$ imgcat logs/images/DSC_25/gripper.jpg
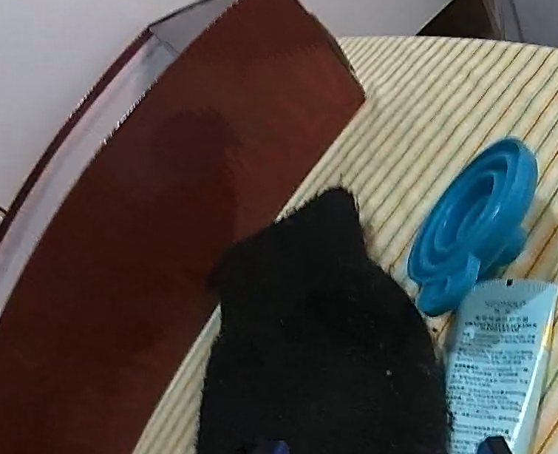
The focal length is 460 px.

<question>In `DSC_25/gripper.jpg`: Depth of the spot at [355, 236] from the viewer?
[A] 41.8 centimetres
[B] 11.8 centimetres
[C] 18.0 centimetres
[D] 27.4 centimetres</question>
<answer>C</answer>
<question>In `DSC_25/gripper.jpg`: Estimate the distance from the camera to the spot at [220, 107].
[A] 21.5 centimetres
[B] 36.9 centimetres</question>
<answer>A</answer>
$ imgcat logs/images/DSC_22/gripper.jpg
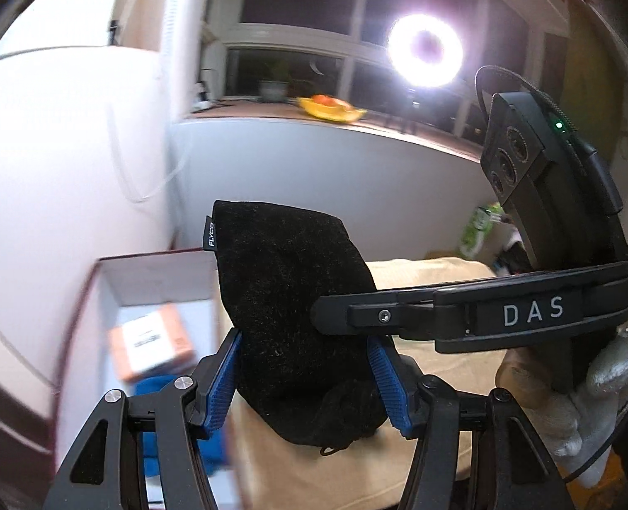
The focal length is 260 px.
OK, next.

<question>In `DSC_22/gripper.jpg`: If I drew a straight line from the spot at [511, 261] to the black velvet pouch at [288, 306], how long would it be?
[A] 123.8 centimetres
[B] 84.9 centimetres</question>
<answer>A</answer>
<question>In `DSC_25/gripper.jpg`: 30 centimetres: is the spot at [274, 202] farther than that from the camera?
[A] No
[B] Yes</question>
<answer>A</answer>
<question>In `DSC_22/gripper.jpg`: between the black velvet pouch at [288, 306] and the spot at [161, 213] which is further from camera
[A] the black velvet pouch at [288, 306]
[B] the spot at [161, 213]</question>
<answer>B</answer>
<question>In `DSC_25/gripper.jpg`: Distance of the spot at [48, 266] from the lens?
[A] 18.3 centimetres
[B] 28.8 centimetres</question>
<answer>A</answer>
